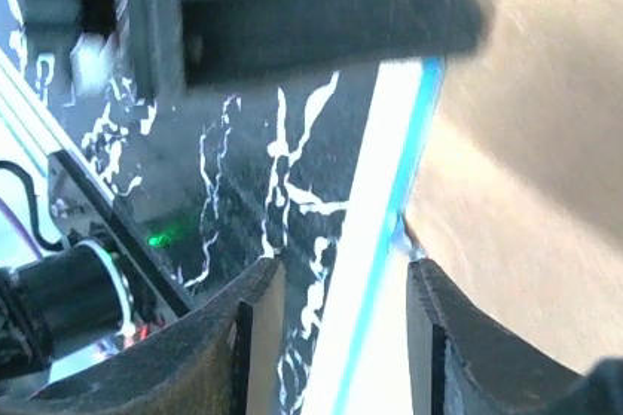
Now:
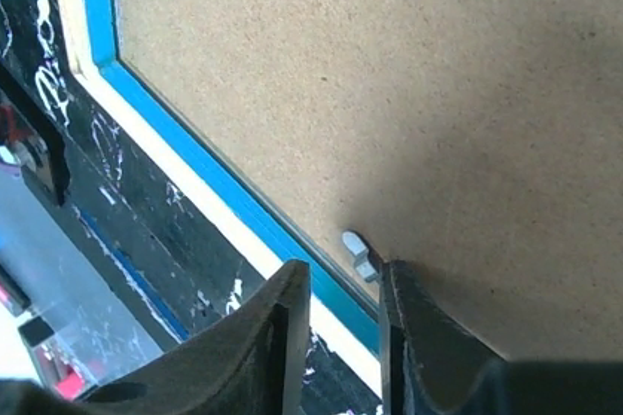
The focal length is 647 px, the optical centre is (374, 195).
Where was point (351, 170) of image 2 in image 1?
out of view
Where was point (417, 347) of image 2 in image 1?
on the gripper
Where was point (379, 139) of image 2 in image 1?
out of view
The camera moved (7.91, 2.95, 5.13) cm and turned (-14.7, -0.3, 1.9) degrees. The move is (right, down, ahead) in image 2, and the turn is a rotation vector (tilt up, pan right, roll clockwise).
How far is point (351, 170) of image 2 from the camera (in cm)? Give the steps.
Match in image 1: out of view, so can't triangulate
Depth by eye: about 14.5 cm
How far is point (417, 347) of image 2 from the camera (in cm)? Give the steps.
Match in image 1: it moves with the camera, so can't triangulate
Depth by eye: about 9.1 cm
